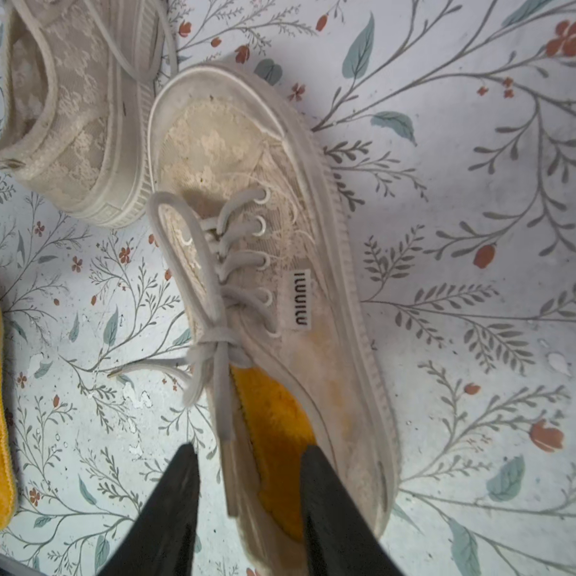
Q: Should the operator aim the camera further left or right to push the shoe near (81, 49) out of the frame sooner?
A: right
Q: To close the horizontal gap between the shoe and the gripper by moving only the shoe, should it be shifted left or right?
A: right
